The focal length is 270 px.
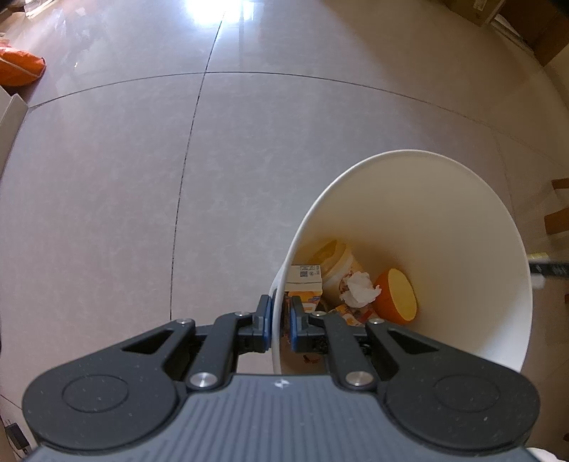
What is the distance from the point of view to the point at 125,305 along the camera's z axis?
316 millimetres

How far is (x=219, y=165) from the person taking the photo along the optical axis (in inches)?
14.47

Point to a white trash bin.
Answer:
(462,227)

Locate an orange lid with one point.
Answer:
[397, 295]

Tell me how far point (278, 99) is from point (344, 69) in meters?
0.171

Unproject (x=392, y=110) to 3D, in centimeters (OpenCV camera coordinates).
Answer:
(20.3, -25.0, 43.7)

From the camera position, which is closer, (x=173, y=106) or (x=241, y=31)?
(x=173, y=106)

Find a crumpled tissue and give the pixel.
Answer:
(359, 290)

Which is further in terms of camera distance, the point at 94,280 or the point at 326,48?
the point at 326,48

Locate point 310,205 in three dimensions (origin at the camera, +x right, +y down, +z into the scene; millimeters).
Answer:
(32, -49, 375)

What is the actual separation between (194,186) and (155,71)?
283 millimetres

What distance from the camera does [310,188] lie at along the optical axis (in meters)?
0.381

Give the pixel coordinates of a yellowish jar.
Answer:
(338,263)

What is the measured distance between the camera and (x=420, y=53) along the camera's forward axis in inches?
19.41

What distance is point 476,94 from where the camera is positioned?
49.3 cm

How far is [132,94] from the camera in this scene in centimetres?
37.3

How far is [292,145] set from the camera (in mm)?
390

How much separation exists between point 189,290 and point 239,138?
9.28 inches

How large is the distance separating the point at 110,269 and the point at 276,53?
1.609ft

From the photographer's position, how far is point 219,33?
1.391 feet

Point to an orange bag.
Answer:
(20, 69)

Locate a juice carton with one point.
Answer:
(305, 281)

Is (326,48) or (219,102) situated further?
(326,48)
